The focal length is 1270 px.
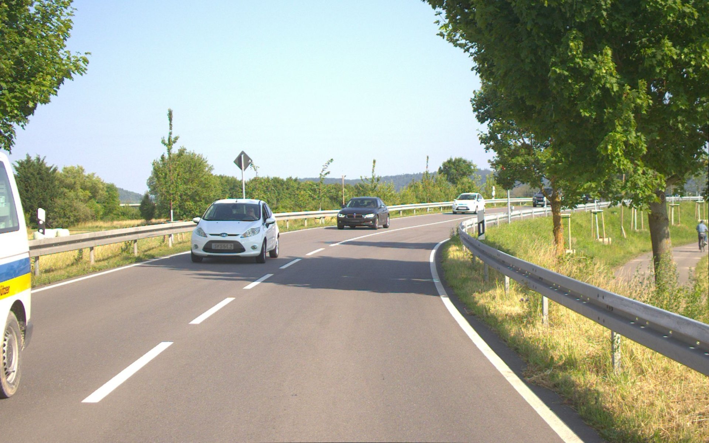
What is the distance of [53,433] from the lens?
827cm

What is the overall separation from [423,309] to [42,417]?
30.6ft

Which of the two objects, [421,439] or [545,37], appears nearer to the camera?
[421,439]

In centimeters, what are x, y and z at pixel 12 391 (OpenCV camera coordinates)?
(-267, 137, 997)

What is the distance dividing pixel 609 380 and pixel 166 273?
15.6m

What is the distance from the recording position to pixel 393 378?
1081 centimetres

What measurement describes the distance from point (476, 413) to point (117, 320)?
7.41m

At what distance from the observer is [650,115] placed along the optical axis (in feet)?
65.3

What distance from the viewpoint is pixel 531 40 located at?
20.7m

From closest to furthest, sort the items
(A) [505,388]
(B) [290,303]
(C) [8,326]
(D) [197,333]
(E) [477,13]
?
1. (C) [8,326]
2. (A) [505,388]
3. (D) [197,333]
4. (B) [290,303]
5. (E) [477,13]

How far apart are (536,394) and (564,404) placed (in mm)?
502

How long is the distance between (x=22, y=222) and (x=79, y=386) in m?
1.39

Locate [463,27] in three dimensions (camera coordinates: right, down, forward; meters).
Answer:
(1.79, -3.01, 20.26)

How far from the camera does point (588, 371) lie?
1082cm

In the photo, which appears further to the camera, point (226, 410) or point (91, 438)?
point (226, 410)

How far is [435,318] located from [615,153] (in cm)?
369

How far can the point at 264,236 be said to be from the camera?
29.4 m

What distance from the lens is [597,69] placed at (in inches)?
704

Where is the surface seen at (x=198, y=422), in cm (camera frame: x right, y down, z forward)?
(-105, 139, 862)

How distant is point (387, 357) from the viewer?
40.5 ft

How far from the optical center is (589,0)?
1751 centimetres

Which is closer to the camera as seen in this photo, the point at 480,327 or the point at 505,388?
the point at 505,388

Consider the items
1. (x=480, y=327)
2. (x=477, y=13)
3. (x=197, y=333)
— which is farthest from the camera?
(x=477, y=13)
